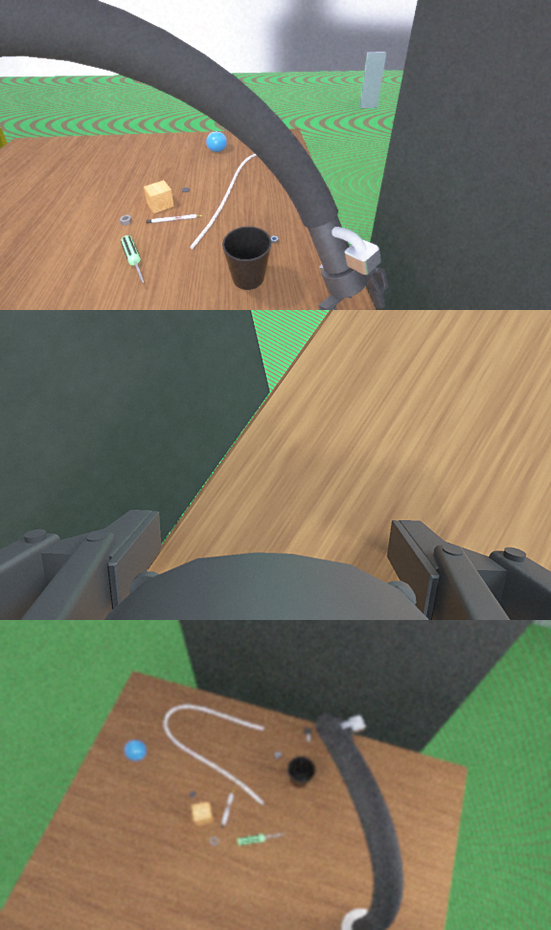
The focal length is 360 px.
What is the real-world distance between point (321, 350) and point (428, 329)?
1.61 inches

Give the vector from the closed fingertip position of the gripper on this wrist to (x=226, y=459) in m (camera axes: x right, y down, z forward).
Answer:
(-0.017, -0.024, 0.017)

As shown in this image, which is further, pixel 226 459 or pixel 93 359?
pixel 93 359

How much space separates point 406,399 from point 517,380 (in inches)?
1.54

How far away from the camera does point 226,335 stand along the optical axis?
2.365ft

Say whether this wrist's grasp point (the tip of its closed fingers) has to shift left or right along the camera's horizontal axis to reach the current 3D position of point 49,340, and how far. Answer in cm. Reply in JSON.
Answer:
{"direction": "left", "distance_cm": 25.5}

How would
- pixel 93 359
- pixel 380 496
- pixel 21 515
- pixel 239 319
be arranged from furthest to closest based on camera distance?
pixel 239 319
pixel 21 515
pixel 93 359
pixel 380 496

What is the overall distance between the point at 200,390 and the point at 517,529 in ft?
2.289

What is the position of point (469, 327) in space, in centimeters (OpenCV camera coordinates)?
(7.3, -5.2, 13.4)

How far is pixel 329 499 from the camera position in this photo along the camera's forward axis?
12.3cm

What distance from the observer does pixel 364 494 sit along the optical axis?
122 mm

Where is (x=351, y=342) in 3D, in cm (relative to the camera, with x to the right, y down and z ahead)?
(2.9, -4.7, 13.7)

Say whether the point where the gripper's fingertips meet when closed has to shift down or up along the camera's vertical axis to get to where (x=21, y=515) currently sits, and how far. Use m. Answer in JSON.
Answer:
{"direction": "down", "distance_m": 0.050}

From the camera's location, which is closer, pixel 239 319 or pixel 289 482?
pixel 289 482

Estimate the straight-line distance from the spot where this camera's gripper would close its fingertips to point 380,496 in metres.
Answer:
0.038

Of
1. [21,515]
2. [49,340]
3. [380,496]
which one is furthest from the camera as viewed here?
[21,515]

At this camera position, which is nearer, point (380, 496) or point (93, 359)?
point (380, 496)

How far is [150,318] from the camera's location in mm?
518

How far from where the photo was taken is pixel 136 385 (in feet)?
1.873

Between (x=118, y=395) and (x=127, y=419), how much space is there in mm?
58

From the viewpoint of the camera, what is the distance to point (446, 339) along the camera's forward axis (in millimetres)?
134

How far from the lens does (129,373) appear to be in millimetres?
544

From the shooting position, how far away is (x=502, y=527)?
4.55 inches

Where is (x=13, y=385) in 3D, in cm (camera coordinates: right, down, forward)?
(-29.1, -8.8, 39.8)

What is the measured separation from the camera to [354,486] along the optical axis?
0.123m

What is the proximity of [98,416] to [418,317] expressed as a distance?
510 mm

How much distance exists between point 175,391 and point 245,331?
0.732 ft
